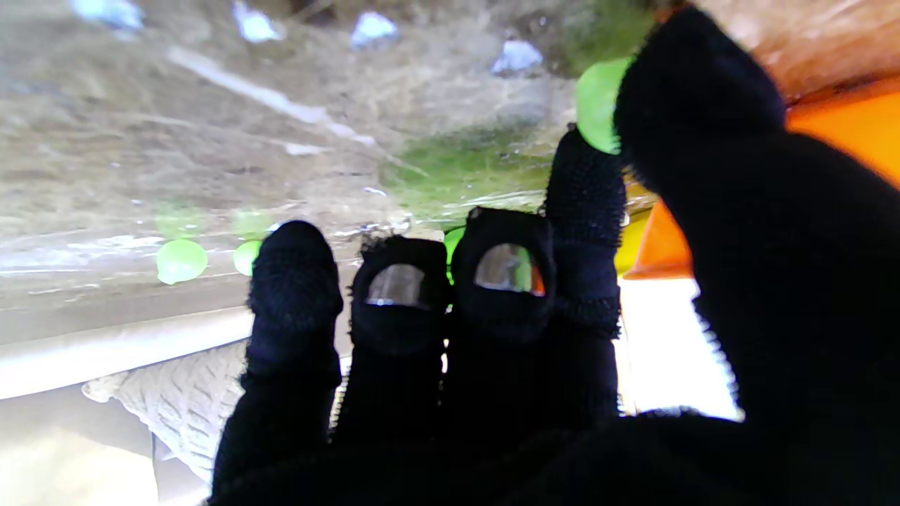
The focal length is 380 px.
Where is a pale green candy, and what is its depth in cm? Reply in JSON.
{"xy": [183, 258], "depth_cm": 17.4}
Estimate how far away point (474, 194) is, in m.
0.173
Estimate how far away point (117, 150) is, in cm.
8.8
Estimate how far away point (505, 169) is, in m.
0.142
